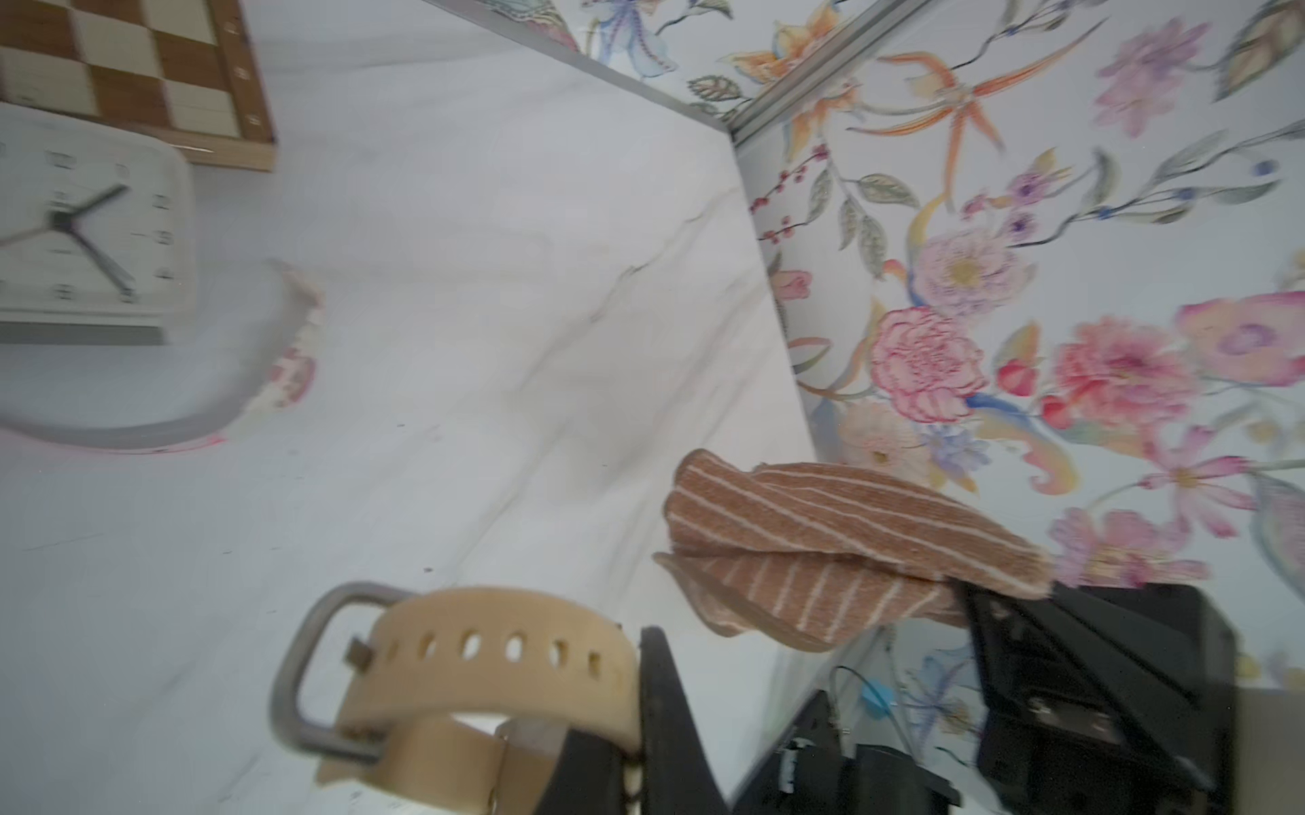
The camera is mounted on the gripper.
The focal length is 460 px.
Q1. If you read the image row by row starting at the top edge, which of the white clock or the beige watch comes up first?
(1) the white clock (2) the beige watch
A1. 1

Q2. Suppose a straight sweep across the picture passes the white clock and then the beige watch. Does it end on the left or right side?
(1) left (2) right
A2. 2

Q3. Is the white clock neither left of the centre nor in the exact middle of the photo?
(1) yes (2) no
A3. 2

